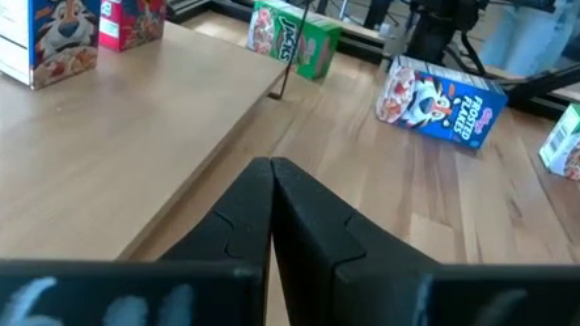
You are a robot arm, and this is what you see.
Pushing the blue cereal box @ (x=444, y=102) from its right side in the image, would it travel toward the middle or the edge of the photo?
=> the middle
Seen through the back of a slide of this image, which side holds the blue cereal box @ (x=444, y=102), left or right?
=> left
